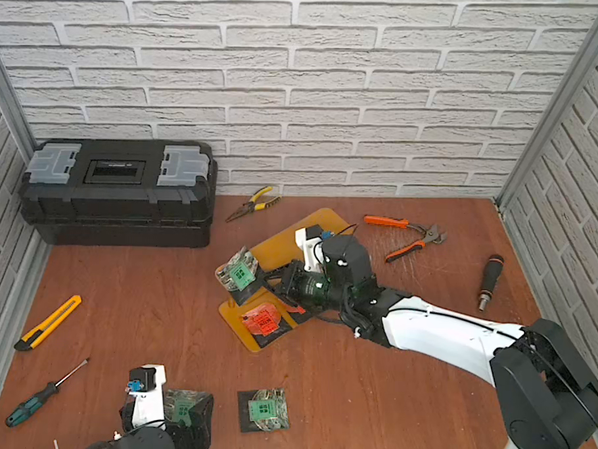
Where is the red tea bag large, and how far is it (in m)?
(263, 321), 0.988 m
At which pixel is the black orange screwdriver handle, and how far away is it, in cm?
(494, 264), 108.0 cm
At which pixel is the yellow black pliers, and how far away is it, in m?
(250, 206), 1.203 m
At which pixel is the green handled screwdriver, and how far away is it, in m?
(26, 407), 0.862 m
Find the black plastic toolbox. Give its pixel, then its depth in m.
(99, 195), 0.997 m
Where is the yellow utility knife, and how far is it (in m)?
(30, 340), 0.957 m
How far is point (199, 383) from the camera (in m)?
0.921
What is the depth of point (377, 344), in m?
0.687
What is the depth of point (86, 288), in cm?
105.6
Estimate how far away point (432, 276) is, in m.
1.086
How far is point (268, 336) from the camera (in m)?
0.968
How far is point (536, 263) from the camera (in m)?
1.151
